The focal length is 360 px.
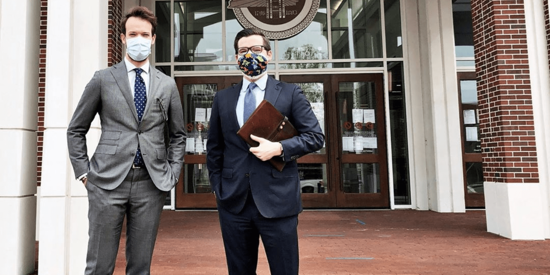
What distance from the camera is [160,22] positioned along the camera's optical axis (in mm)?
8094

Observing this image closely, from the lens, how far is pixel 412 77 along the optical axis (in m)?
7.83

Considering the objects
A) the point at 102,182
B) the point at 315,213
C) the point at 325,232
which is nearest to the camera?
the point at 102,182

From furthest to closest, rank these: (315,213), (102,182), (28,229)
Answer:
(315,213) > (28,229) > (102,182)

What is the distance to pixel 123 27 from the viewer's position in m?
2.15

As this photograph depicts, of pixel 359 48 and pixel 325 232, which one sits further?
pixel 359 48

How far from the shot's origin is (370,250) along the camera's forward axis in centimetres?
428

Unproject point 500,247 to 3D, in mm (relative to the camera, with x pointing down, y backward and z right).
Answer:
(1348, -4344, 2752)

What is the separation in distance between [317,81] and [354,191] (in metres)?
2.58

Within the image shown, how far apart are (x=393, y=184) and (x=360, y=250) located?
3.95 meters

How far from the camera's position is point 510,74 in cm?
494

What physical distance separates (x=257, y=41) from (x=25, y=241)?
120 inches

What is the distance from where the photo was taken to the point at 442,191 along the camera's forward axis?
7266mm

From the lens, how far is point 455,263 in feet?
12.2

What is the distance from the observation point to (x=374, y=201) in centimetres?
777

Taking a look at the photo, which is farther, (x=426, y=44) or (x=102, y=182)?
(x=426, y=44)

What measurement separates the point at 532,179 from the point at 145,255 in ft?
16.6

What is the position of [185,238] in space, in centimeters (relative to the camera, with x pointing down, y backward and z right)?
(142, -498, -126)

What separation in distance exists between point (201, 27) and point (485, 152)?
20.6ft

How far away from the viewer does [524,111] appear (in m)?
4.89

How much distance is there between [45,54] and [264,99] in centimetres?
530

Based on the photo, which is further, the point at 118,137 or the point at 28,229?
the point at 28,229

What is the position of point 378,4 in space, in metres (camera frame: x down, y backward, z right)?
(-3.08, -8.21, 2.40)
